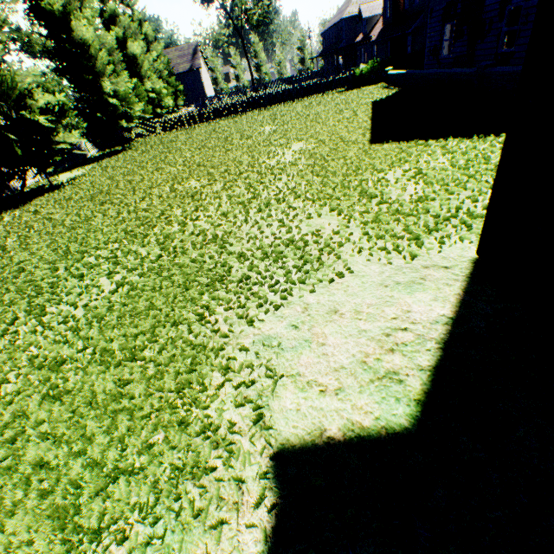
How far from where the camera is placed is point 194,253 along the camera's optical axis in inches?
207

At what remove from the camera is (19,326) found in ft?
14.6

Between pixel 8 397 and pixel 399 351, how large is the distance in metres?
4.38

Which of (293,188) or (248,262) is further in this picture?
(293,188)

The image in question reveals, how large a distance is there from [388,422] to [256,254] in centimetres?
312

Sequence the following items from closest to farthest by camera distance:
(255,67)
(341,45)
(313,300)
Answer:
(313,300) → (341,45) → (255,67)

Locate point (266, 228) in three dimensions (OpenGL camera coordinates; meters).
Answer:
(-0.21, 0.97, -5.50)

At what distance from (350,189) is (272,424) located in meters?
5.18

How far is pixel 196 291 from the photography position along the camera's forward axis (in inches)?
165

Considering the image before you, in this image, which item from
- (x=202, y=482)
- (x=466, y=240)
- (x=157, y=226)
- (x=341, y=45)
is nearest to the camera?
(x=202, y=482)

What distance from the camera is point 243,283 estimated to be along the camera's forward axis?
13.4 feet

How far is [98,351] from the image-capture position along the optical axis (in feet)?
11.8

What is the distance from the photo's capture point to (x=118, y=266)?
217 inches

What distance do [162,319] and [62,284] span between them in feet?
9.58

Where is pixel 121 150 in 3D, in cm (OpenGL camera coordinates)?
(-1231, 1005, -2195)

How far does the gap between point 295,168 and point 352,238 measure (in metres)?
4.68

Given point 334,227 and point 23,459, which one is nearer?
point 23,459

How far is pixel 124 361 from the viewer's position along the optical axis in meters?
3.30

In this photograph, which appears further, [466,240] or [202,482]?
[466,240]

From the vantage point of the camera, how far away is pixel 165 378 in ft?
9.68

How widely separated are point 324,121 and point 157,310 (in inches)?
510

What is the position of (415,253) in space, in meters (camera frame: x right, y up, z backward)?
(1.91, 0.33, -3.80)

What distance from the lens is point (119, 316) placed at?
13.5 feet
